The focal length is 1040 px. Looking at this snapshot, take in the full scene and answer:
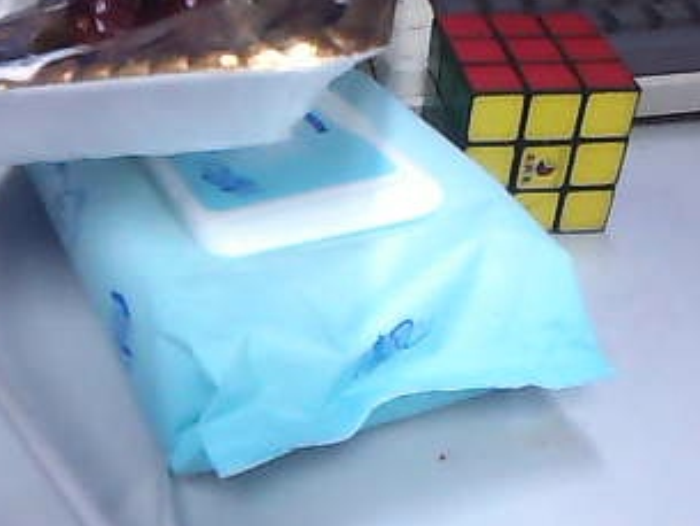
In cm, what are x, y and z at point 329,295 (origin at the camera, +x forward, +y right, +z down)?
(25.0, -0.5, 0.8)

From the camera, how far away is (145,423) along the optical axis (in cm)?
26.1

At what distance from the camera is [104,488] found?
262 millimetres

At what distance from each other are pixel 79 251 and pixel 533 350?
4.99 inches

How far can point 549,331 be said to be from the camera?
26.3cm

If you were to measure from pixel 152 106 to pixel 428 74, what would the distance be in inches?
7.18

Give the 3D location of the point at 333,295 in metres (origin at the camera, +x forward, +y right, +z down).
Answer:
(0.251, -0.004, 0.008)

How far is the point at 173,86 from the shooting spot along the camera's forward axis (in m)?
0.21

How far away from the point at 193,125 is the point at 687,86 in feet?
0.82

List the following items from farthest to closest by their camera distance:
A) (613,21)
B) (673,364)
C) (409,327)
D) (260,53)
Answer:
(613,21), (673,364), (409,327), (260,53)

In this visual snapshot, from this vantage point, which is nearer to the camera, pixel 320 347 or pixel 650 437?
pixel 320 347

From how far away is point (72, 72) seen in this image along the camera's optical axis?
20.9cm

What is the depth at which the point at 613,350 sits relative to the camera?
0.31 meters

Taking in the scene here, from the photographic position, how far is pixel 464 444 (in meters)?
0.28

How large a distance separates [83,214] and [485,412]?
12.4 centimetres

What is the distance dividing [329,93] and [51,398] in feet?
0.41

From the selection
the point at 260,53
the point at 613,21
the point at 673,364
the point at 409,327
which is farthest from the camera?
the point at 613,21

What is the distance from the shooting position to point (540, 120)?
33.1 cm

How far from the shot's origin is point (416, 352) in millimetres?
253

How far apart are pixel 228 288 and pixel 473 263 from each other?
0.206 ft

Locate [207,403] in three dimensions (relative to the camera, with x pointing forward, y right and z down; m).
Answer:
(0.237, -0.032, 0.032)

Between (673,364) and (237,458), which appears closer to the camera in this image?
(237,458)

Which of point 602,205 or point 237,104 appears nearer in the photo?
point 237,104
